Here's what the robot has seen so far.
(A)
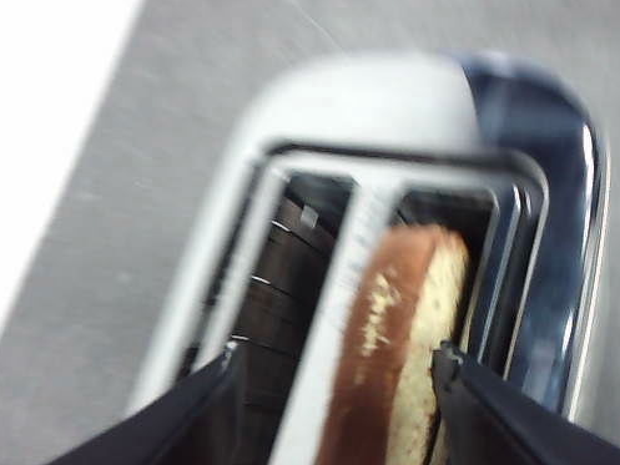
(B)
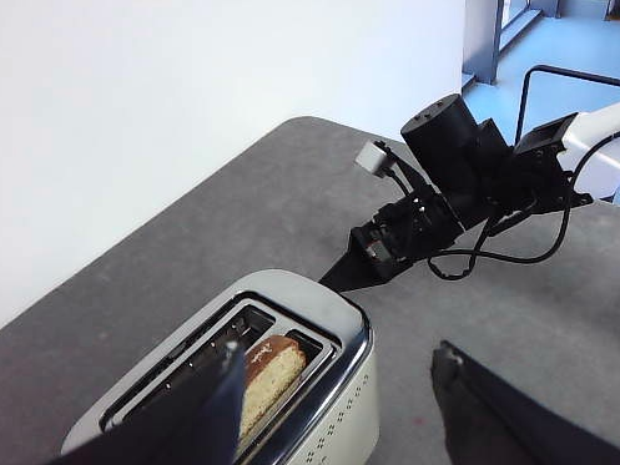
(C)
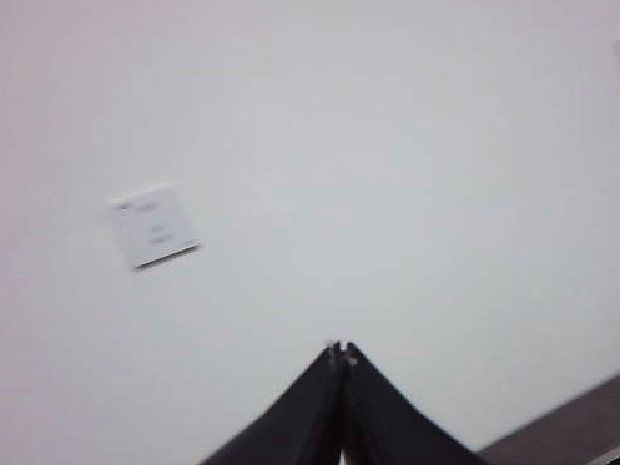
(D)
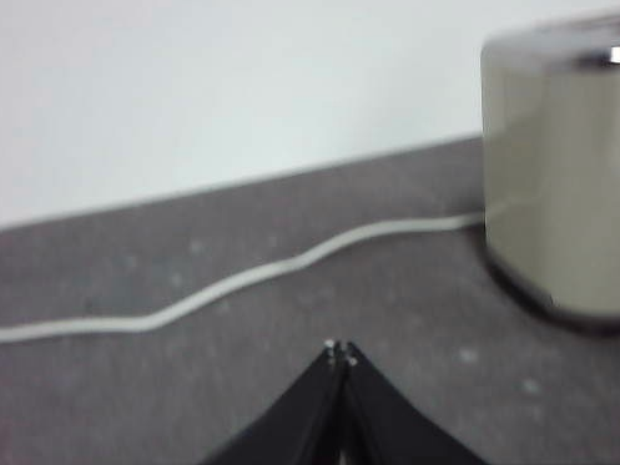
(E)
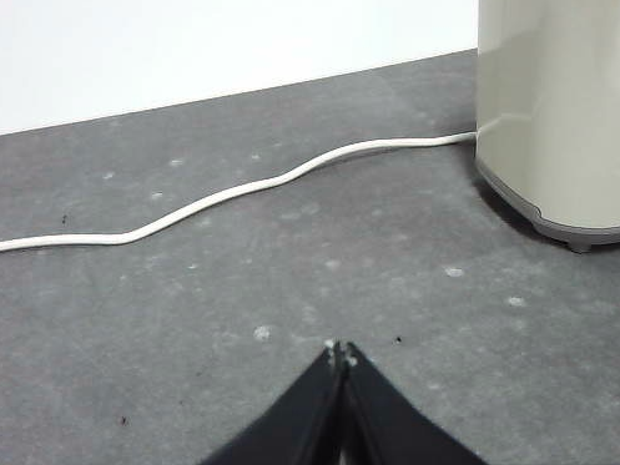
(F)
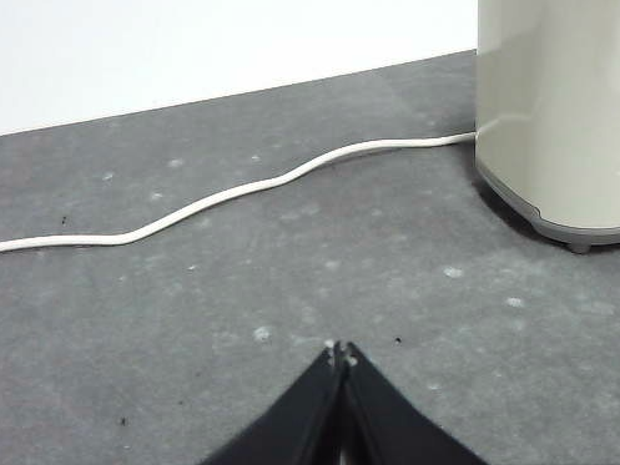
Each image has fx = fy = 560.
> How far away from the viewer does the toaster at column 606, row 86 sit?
around 28.8 centimeters
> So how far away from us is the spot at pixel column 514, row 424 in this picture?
around 24.9 centimeters
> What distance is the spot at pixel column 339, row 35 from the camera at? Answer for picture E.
around 75.4 centimeters
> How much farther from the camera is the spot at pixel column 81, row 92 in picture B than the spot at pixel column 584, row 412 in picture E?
51.0 centimeters
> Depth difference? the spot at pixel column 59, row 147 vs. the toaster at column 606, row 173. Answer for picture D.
around 41.5 centimeters
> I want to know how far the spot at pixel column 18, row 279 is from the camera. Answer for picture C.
around 74.0 centimeters
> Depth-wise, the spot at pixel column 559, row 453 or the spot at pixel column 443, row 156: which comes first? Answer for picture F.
the spot at pixel column 559, row 453
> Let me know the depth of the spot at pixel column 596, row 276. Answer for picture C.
around 97.7 centimeters
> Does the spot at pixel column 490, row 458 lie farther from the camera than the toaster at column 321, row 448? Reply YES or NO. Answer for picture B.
NO
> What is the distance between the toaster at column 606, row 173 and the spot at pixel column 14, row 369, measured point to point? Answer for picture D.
around 42.6 centimeters
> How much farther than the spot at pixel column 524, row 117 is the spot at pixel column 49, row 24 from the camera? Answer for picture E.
around 33.2 centimeters
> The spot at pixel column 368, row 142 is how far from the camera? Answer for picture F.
around 52.6 centimeters
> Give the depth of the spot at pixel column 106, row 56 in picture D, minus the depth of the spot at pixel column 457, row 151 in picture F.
18.3 centimeters
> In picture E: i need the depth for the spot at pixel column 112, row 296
around 38.7 centimeters
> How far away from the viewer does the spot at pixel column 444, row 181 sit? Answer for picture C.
around 88.3 centimeters
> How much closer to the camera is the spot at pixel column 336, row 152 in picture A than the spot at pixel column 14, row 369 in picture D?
19.7 centimeters
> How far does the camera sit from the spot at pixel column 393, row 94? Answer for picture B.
around 142.8 centimeters
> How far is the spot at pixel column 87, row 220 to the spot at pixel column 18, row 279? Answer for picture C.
around 11.2 centimeters
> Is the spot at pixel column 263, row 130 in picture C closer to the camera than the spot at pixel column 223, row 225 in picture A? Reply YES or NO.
NO
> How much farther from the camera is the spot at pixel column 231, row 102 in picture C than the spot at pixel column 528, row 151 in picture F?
45.8 centimeters
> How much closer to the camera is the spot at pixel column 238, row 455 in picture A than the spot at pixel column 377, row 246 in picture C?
76.2 centimeters
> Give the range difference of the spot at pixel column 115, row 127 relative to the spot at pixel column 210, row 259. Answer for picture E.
around 28.6 centimeters
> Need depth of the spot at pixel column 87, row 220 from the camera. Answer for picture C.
around 75.8 centimeters
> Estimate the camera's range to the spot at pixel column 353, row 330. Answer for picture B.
around 47.4 centimeters
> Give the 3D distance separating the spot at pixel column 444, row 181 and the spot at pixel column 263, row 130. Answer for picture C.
around 29.3 centimeters
